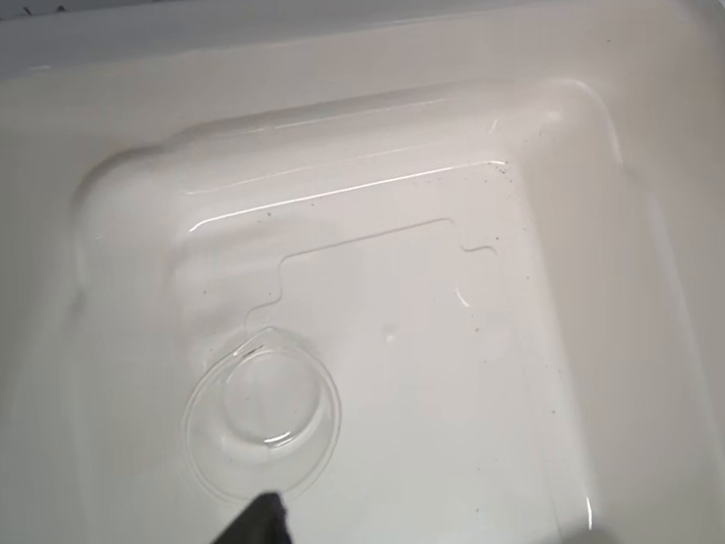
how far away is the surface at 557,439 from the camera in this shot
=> around 343 mm
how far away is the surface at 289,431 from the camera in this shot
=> around 332 mm
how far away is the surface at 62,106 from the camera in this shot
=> around 177 mm
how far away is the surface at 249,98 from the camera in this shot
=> around 201 mm
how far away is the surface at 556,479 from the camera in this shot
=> around 343 mm
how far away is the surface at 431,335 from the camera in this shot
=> around 337 mm
